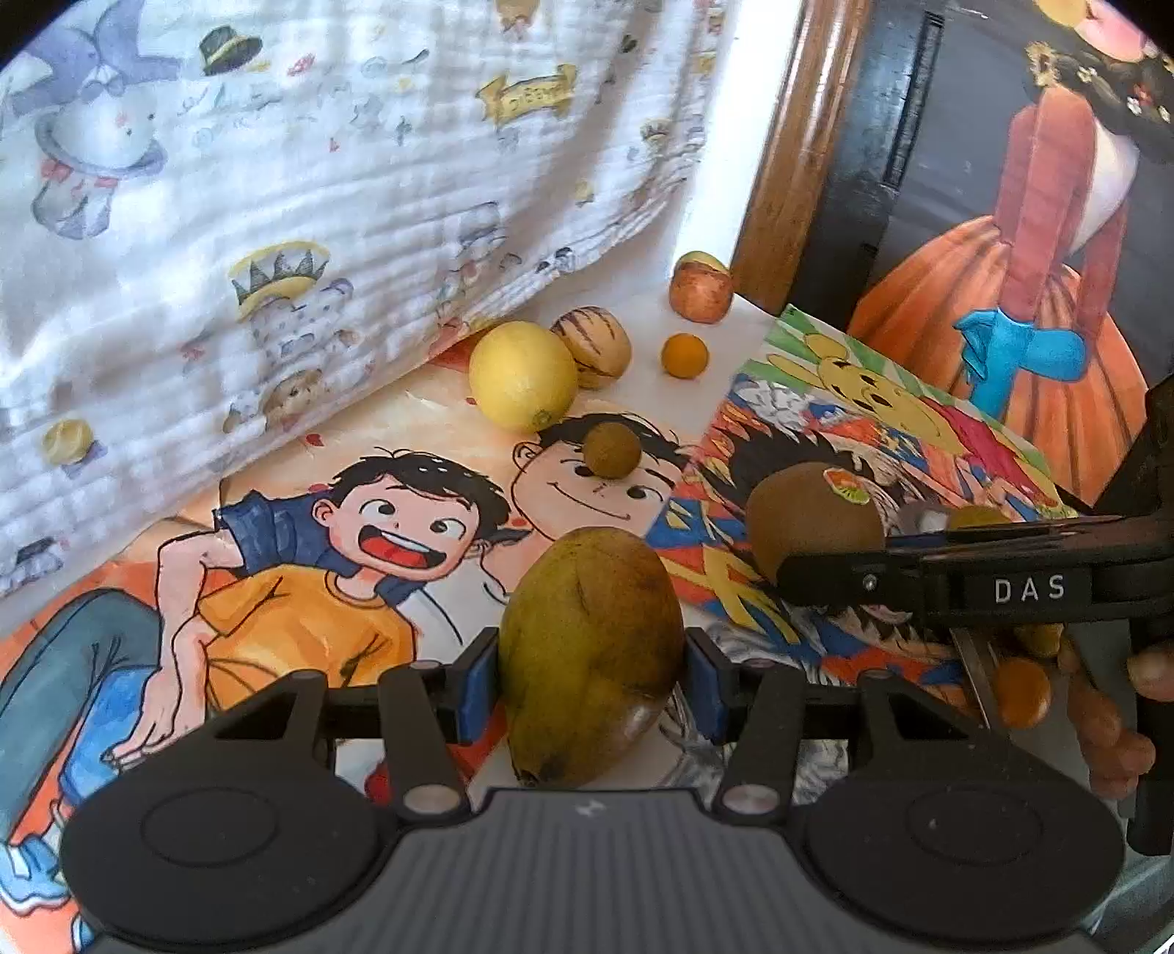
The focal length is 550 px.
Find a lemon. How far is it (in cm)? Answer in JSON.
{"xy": [523, 379], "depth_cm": 24.9}
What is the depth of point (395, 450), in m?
0.24
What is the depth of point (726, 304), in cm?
49.2
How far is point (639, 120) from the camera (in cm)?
29.7
